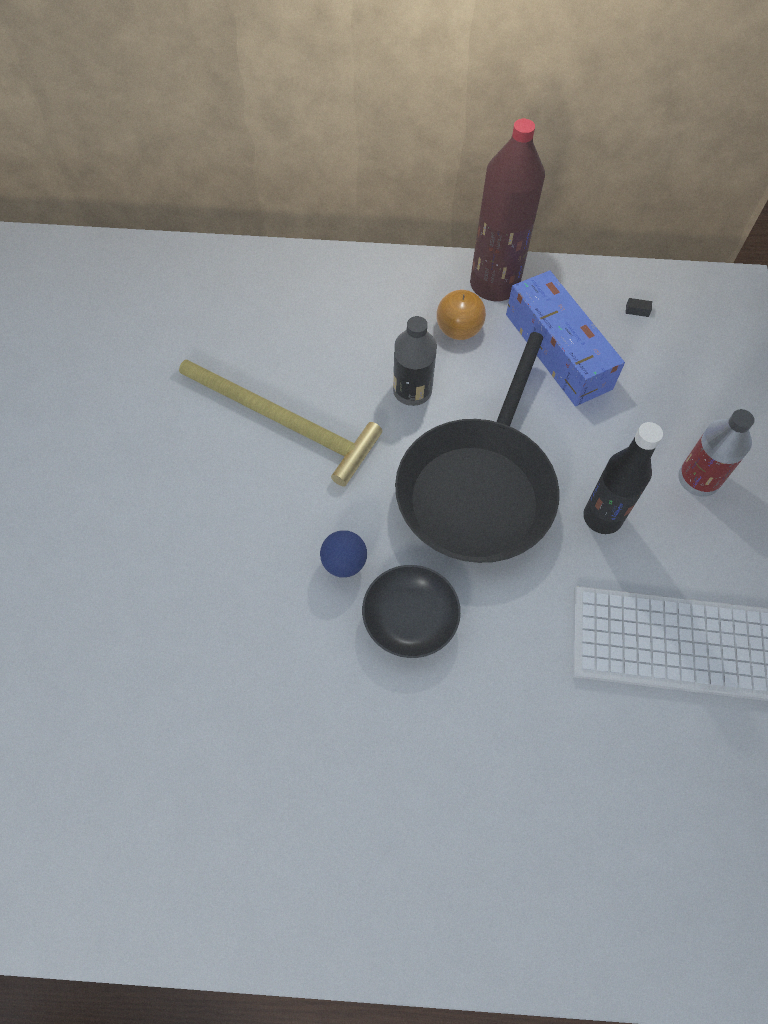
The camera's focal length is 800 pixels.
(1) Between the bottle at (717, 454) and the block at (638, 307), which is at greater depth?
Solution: The block.
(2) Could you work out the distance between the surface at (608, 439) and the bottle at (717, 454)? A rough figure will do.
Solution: Looks like 18 centimetres.
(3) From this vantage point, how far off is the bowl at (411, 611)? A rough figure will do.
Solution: I'd estimate 112 centimetres.
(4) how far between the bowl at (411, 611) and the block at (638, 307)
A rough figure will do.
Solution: Roughly 67 centimetres in a straight line.
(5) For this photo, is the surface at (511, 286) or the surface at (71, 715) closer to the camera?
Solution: I'd say the surface at (71, 715).
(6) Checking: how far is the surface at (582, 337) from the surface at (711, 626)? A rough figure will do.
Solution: Roughly 48 centimetres.
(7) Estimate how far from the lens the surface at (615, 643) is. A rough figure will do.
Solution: It's roughly 109 centimetres from the lens.
